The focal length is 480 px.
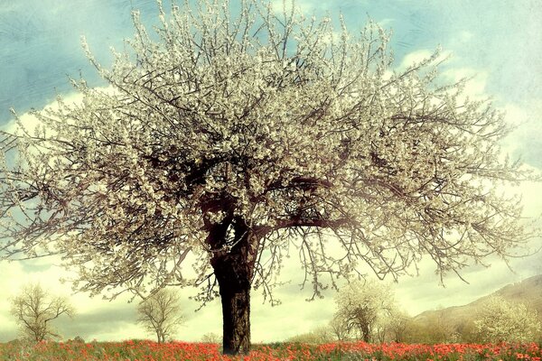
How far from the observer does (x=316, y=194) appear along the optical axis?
12.3m

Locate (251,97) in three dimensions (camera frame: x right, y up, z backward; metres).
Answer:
(-0.46, 1.94, -11.22)

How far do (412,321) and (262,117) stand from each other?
38.4m

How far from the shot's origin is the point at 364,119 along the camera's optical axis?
11445 millimetres

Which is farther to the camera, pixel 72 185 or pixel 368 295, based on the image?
pixel 368 295

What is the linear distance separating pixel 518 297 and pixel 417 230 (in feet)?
190

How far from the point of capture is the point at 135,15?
1237 cm

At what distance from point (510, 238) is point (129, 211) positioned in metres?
10.8

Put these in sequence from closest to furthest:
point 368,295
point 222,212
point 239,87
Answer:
point 239,87
point 222,212
point 368,295

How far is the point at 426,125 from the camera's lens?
1316 cm

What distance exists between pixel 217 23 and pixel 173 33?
4.89 feet

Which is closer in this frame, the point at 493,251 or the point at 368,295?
the point at 493,251

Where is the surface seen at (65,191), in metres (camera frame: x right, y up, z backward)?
(-5.02, -0.28, -11.66)

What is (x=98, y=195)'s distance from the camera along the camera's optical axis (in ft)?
39.6

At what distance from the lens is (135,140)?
37.5ft

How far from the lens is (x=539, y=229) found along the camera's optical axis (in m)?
14.3

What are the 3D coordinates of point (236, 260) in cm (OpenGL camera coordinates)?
(-97, -222, -1327)

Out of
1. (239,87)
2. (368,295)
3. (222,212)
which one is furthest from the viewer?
(368,295)

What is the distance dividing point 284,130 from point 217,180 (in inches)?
111

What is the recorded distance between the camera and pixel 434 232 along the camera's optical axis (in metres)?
12.7

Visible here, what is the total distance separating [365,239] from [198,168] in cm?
460

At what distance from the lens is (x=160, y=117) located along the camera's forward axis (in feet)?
39.7
